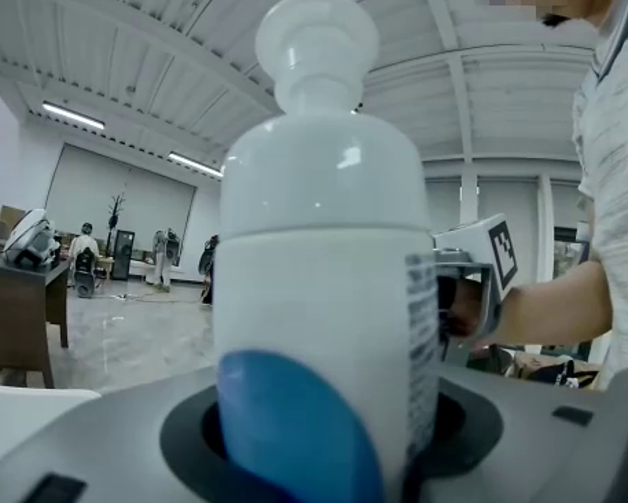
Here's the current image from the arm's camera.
Q1. Next, the distance between the spot at 329,308 and the spot at 447,188. Report lengths in feet. Return JSON.
A1. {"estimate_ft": 10.6}

Q2. Find a bottle and give the pixel. Return JSON.
A2. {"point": [320, 275]}

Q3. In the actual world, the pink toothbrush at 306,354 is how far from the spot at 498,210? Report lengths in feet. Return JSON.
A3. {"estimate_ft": null}

Q4. depth of the spot at 151,138
Report lengths in feet. Return JSON.
A4. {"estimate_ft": 10.8}

